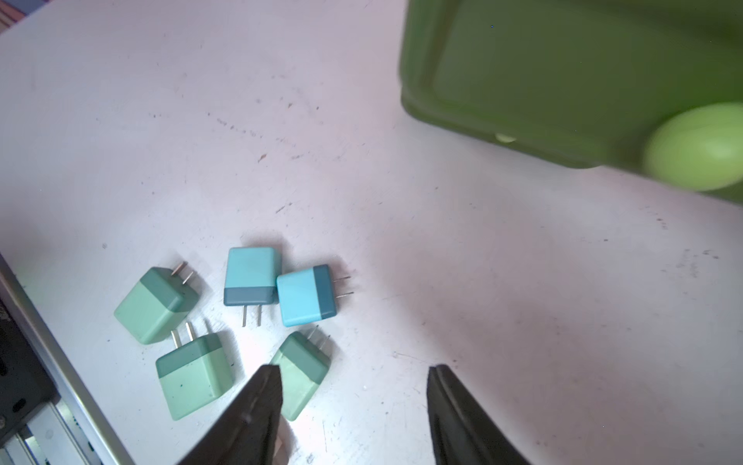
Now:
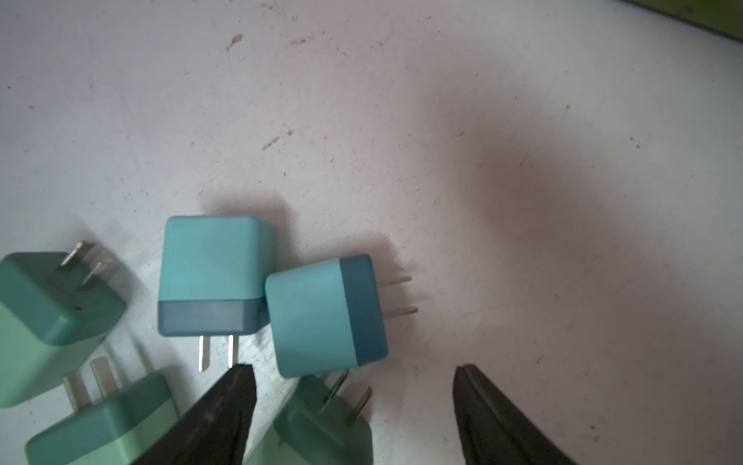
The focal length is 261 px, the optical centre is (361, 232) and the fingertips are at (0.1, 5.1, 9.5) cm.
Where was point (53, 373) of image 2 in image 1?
[168, 327]
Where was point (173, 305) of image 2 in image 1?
[231, 290]
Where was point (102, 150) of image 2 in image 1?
[189, 214]
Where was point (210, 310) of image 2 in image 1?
[250, 292]
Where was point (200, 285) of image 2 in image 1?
[245, 280]
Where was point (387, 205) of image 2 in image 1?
[341, 240]
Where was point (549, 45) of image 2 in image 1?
[426, 158]
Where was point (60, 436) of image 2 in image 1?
[172, 357]
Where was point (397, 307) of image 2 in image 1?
[342, 291]
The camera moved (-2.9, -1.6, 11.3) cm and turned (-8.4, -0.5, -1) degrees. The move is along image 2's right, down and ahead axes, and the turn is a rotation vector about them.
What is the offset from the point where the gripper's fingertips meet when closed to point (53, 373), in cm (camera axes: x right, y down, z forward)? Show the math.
In image 1: (168, 327)
Lens distortion: small
Without the rotation = (168, 327) rotated by (8.4, 0.5, 1) degrees = (178, 282)
Parallax in x = 178 − 53 = 125 px
Pixels from centre = 178 − 361 = -183 px
Depth = (focal length × move right − pixels from centre × move ahead) / parallax = (261 × (-2.9) − (-183) × 11.3) / 125 = (-756.9 − (-2067.9)) / 125 = 1311 / 125 = 10.5 cm
Right of the camera ≈ -12.4 cm
Down from the camera ≈ 5.3 cm
From the fingertips = (right, down, depth) − fingertips = (-12.4, 5.3, 10.5) − (0.1, 5.1, 9.5) = (-12.5, 0.2, 1.0) cm
Is that point where the fingertips would close? no
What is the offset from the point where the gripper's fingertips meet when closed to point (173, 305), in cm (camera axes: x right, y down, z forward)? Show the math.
In image 1: (231, 290)
Lens distortion: small
Without the rotation = (231, 290) rotated by (8.4, 0.5, 1) degrees = (236, 249)
Parallax in x = 236 − 173 = 63 px
Pixels from centre = 236 − 361 = -125 px
Depth = (focal length × move right − pixels from centre × move ahead) / parallax = (261 × (-2.9) − (-125) × 11.3) / 63 = (-756.9 − (-1412.5)) / 63 = 655.6 / 63 = 10.4 cm
Right of the camera ≈ -7.5 cm
Down from the camera ≈ 2.7 cm
From the fingertips = (right, down, depth) − fingertips = (-7.5, 2.7, 10.4) − (0.1, 5.1, 9.5) = (-7.6, -2.4, 0.9) cm
Is that point where the fingertips would close? no
